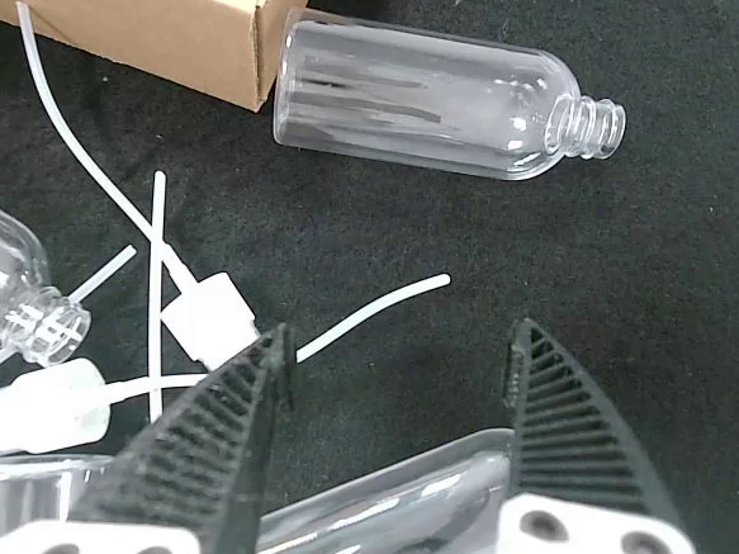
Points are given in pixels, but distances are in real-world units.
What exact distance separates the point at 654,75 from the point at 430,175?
0.11 metres

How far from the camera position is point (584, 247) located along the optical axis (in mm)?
209

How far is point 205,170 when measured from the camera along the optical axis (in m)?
0.20

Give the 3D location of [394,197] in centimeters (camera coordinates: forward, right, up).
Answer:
(20.4, 0.9, 2.8)

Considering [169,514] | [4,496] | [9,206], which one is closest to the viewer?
[169,514]

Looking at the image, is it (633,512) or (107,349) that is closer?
(633,512)

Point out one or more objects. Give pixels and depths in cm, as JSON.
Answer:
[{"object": "box-side bottle", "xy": [418, 94], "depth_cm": 17.3}]

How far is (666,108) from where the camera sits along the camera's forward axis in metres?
0.23

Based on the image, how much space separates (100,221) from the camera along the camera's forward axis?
18.7 cm

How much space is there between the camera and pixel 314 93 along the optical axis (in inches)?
6.54

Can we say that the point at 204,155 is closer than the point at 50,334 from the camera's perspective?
No

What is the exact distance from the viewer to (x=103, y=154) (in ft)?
0.63

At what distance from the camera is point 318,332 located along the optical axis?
187 millimetres

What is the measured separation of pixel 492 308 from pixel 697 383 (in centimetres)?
7.5

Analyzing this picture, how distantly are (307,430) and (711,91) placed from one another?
0.680ft

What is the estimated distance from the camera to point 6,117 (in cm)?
19.1

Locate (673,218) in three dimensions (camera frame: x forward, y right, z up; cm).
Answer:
(21.8, 11.3, 2.2)

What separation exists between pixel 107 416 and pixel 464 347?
111 millimetres
